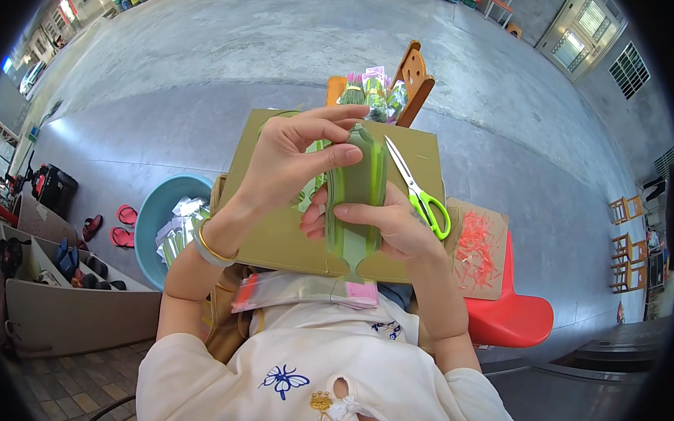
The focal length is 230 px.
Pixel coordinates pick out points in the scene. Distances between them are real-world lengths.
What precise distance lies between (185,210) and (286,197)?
0.603 meters

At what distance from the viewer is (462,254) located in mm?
611

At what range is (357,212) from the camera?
0.710 feet

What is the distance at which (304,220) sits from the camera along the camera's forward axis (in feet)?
0.710

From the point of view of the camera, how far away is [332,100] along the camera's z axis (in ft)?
2.644

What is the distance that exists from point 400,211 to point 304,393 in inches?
7.69

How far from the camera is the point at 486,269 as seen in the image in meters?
0.608

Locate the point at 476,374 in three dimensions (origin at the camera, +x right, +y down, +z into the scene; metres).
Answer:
(0.163, 0.187, 0.181)

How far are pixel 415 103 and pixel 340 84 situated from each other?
0.342 metres

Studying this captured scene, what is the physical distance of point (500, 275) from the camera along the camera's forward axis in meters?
0.605

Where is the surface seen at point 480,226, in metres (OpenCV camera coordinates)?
(0.459, 0.049, 0.639)

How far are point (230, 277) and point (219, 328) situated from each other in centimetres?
12.7

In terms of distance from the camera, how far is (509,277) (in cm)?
60.7

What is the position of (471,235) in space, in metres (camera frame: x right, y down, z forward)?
(0.414, 0.072, 0.627)

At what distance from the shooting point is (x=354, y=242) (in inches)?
9.18

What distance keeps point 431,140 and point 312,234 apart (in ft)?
1.349

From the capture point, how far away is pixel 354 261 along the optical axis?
233 mm

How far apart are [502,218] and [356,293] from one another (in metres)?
0.621
